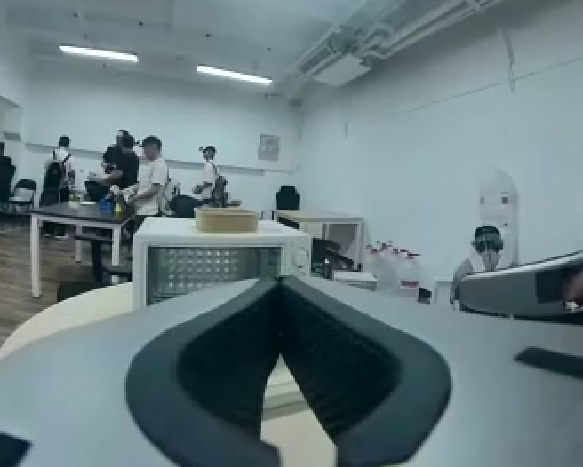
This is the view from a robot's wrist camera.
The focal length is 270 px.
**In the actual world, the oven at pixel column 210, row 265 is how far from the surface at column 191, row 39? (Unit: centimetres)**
Straight line: 389.8 cm.

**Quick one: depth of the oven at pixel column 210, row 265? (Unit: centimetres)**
Looks like 85.0 cm.

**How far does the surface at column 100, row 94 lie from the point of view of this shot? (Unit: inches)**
I'd say 134.4 in.

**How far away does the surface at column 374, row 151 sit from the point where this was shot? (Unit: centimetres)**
338.9 cm from the camera.

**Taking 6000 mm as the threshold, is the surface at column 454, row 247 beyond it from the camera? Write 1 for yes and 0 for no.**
0

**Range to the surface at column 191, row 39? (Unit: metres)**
About 3.098 m from the camera.

